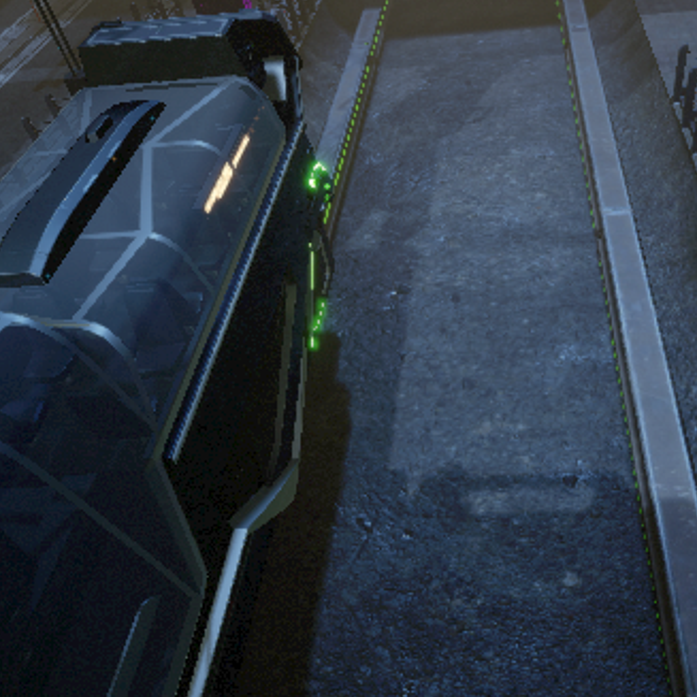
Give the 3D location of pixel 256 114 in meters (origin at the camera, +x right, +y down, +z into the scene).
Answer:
(-1.12, -3.08, 10.00)

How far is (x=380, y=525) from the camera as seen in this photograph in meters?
10.3

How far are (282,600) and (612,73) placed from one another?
1729cm

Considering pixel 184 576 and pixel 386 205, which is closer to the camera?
pixel 184 576

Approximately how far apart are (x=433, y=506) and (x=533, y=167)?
10.1 meters

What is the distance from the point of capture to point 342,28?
24945mm

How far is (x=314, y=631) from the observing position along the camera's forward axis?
9.30 metres

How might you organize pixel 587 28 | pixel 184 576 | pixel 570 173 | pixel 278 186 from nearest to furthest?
pixel 184 576
pixel 278 186
pixel 570 173
pixel 587 28

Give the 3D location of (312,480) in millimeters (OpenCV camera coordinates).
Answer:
(-535, 2202, 11280)

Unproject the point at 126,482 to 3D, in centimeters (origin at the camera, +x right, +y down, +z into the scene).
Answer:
(-215, 139, 723)

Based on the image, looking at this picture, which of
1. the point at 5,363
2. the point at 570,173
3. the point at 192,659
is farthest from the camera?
the point at 570,173

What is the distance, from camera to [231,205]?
10589 millimetres

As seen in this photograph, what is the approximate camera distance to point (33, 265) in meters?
6.77

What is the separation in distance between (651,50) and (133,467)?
57.9 feet

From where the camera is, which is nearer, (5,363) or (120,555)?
(120,555)

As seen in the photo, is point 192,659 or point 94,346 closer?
point 192,659

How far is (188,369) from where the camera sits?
6865 millimetres

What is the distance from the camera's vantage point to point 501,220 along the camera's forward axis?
15.6m

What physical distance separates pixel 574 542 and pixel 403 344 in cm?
533

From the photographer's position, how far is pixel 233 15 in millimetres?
10169

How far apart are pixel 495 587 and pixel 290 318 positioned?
184 inches

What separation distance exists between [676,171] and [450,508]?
952 centimetres

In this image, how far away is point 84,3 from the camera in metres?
28.6
